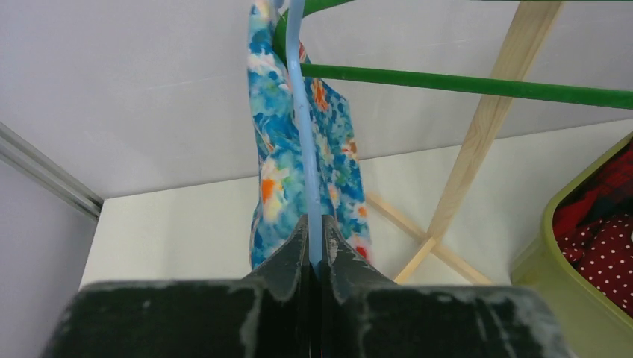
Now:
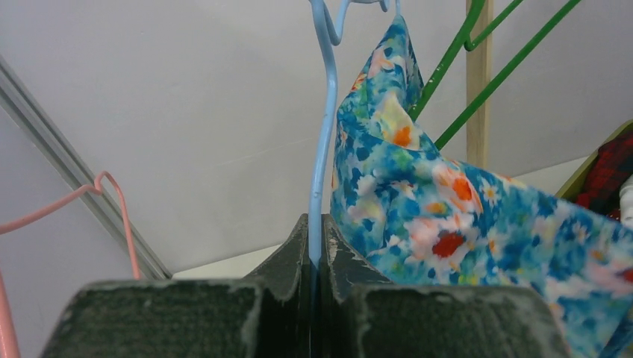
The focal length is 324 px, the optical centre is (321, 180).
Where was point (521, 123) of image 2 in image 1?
[548, 79]
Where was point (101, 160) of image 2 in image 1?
out of view
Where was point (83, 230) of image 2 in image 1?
out of view
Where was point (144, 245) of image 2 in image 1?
[57, 169]
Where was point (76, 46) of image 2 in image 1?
out of view
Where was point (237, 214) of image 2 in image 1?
[178, 145]
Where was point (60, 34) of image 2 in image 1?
out of view
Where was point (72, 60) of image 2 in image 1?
out of view
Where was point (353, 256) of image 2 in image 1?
on the gripper
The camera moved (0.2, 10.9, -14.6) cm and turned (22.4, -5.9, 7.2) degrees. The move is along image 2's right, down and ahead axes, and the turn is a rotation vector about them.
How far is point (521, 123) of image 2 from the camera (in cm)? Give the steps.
Match in image 1: (548, 79)
Lens distortion: small
With the camera's turn undone = (548, 79) rotated by (-22.4, 5.9, -7.2) degrees = (578, 176)
Disparity in x = 578 - 521 = 57 px
Pixels from centre = 578 - 321 = 257 px
Depth = (focal length * move right - pixels from centre * move ahead) / disparity = (324 * 0.2 - 257 * (-14.6)) / 57 = (64.8 - (-3752.2)) / 57 = 3817 / 57 = 67.0 cm
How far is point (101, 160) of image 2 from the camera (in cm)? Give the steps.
Match in image 1: out of view, so can't triangulate
Estimated depth: about 57.9 cm
